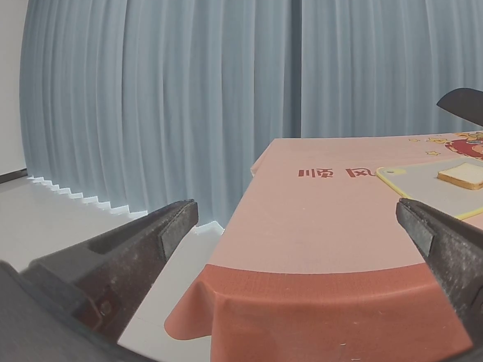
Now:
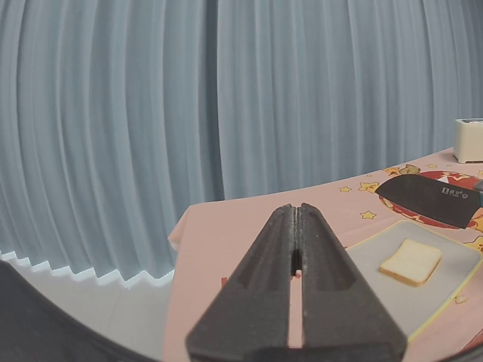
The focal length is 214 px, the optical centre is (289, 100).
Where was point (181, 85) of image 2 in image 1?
[270, 54]
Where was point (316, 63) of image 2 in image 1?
[393, 39]
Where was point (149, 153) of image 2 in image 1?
[237, 112]
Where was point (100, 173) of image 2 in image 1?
[192, 127]
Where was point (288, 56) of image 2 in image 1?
[365, 31]
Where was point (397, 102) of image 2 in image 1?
[474, 83]
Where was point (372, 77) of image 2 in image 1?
[448, 56]
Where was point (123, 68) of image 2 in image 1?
[220, 39]
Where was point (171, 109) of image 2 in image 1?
[260, 74]
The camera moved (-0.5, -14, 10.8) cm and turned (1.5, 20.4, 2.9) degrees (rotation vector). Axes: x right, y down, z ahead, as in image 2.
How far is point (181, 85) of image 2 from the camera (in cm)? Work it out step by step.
In image 1: (270, 54)
Lens distortion: too large to triangulate
Estimated depth ≈ 95.1 cm
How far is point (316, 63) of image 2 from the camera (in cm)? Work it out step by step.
In image 1: (393, 39)
Lens distortion: too large to triangulate
Estimated depth ≈ 118.8 cm
